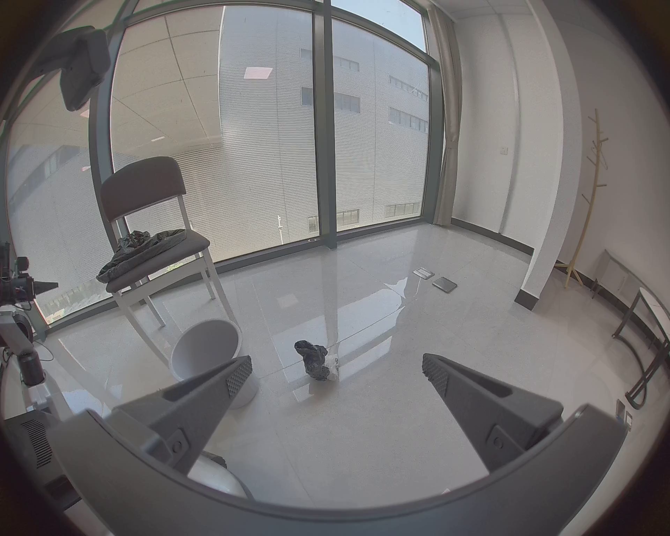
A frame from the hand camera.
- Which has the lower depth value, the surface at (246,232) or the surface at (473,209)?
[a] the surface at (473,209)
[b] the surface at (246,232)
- [b]
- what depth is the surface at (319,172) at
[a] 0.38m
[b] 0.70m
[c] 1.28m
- [c]
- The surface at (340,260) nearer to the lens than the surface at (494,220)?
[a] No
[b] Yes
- [b]
